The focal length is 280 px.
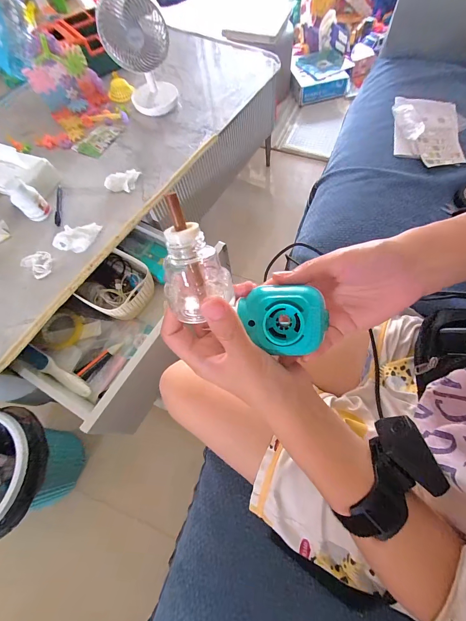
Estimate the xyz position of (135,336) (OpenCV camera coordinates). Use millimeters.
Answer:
(-243, 70, 733)

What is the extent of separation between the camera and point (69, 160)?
825mm

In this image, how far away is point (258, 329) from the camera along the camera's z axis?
0.662 ft

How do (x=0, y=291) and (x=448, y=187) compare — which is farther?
(x=0, y=291)

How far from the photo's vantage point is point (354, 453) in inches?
8.57

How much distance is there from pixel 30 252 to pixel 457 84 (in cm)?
110.5

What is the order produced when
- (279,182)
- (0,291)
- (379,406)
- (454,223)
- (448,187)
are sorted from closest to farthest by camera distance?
(454,223)
(379,406)
(448,187)
(0,291)
(279,182)

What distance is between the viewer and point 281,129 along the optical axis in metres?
1.36

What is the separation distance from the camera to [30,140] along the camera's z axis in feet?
2.80

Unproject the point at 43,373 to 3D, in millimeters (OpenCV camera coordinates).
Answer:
(-417, 144, 653)

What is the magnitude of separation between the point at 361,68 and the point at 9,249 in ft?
5.77

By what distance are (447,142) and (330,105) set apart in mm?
1079

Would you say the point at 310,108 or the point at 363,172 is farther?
the point at 310,108

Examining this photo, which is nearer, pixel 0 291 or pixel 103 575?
pixel 0 291

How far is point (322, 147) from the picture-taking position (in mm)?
1286

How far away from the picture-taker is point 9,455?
0.76m

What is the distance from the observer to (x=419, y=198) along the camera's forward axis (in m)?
0.54

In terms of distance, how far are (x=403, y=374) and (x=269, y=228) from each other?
0.99m

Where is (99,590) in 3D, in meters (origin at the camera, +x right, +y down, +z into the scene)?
(-0.613, 1.318, 1.327)

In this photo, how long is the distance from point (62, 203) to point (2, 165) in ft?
0.48

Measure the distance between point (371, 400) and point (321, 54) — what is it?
1.88 m

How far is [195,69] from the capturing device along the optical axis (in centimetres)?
101.0

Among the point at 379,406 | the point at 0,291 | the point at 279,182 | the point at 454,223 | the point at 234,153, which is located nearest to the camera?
the point at 454,223
